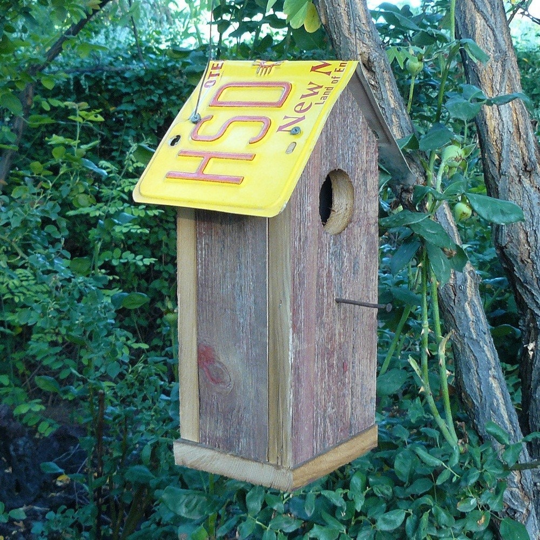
From the yellow license plate located at (243,136), how far is the birdhouse located at (276,268) in millimeters? No need to be exact. Answer in JSON.

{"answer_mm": 109}

How far is the point at (78,311) from where the picture was taken in millimeters? No need to be exact. Answer in JSON.

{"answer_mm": 1160}

What distance separates the point at (238,112) from the rusty nail located at (365,304) in millimeters? No need to be exact. Answer in JSON.

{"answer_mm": 193}

The point at (78,311) to the point at (249,269), how far in millimeters? No need to be exact. Answer in JSON.

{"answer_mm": 377}

